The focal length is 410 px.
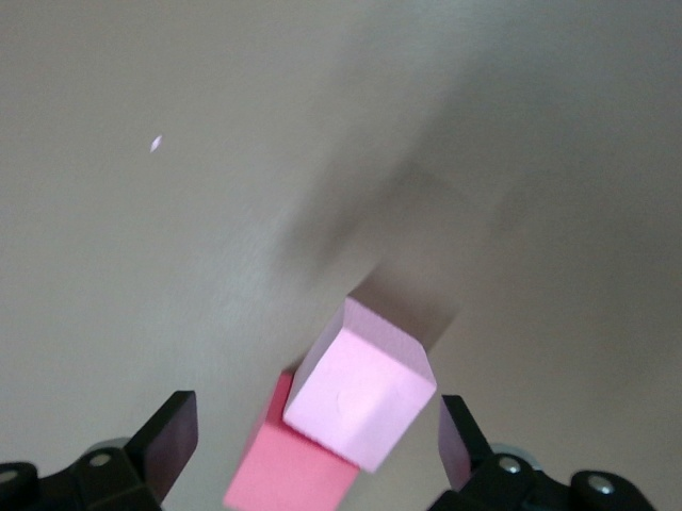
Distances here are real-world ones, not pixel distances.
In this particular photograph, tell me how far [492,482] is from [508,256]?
18.3 cm

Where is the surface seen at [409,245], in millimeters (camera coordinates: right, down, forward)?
(41, -9, 259)

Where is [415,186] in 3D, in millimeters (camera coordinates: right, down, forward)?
(43, -45, 251)

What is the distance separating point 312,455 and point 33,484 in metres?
0.151

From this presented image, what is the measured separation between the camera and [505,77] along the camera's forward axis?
23.6 centimetres

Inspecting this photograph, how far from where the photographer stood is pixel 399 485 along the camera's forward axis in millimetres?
297

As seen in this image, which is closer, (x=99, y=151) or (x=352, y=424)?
(x=352, y=424)

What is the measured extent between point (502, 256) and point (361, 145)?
4.38 inches

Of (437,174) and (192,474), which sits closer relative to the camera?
(437,174)

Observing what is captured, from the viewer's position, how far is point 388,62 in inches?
9.33

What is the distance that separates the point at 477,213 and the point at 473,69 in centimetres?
8.3

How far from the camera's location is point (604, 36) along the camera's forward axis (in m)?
0.230

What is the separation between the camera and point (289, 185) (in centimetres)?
25.4

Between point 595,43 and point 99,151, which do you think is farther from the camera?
point 99,151

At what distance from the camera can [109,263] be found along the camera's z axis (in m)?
0.269

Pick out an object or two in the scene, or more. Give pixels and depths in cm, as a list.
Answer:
- red block (293, 470): 23.0 cm
- pink block (362, 383): 21.7 cm

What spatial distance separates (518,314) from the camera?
0.266 meters

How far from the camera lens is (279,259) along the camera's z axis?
264 millimetres
